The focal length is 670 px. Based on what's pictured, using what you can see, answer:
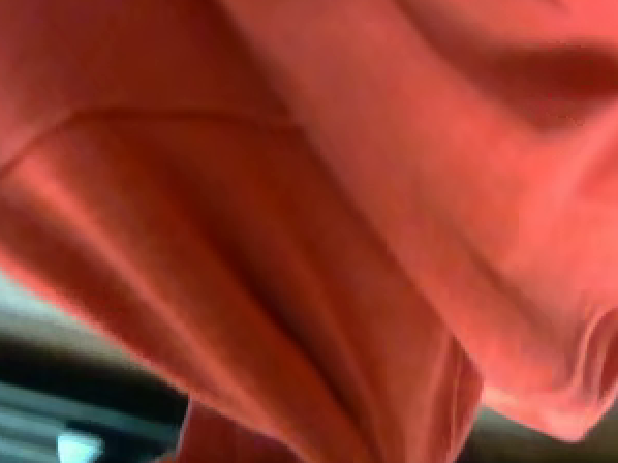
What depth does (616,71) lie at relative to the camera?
0.16m

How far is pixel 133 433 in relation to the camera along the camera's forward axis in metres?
0.29

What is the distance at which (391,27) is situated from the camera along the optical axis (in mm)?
167

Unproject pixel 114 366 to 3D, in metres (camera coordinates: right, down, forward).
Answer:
(-0.082, 0.058, 0.294)

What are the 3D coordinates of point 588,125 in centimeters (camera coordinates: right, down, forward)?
(7.0, -2.7, 16.4)

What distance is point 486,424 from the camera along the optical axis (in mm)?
261

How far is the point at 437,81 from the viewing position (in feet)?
0.55

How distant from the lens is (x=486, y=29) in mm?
166

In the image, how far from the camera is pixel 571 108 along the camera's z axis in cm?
16.4

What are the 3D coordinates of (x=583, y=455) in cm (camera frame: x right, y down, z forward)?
(11.1, 9.1, 25.8)

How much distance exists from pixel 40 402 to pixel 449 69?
0.22m

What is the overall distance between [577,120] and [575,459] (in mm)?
161

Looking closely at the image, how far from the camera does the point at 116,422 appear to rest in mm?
287

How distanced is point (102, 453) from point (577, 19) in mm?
249

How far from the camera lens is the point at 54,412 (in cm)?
29.2
